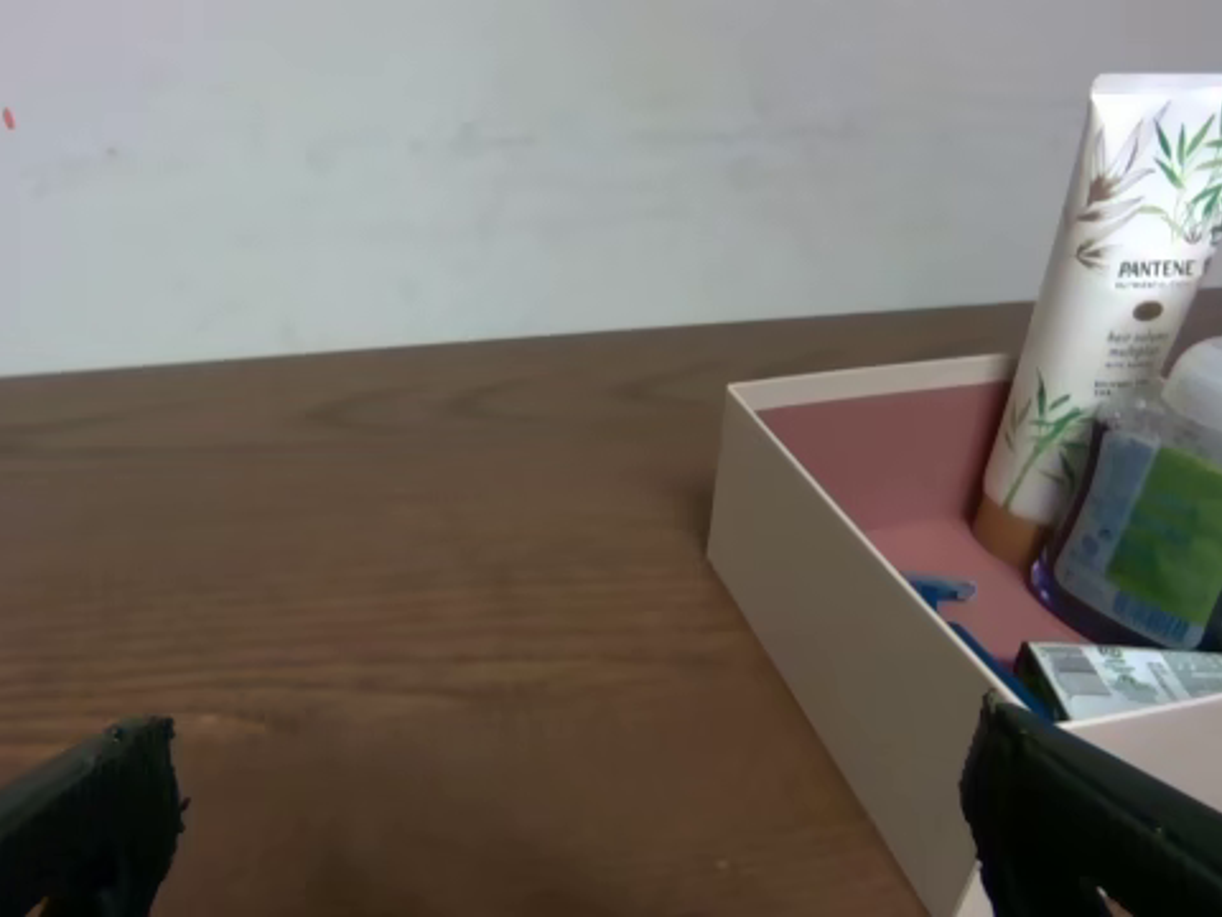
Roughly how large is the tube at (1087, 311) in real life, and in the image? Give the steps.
Physical size ~ 20.6 cm
Endpoints: (982, 540), (1197, 75)
Apparent size = sqrt((1197 - 982)**2 + (540 - 75)**2) = 512 px
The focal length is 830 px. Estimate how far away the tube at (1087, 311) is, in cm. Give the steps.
Depth = focal length * physical size / apparent size = 830 * 20.6 / 512 = 33.4 cm
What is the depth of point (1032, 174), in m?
0.635
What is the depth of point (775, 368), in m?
0.581
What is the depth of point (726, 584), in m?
0.378
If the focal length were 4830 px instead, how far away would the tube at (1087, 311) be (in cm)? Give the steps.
Depth = focal length * physical size / apparent size = 4830 * 20.6 / 512 = 194.3 cm
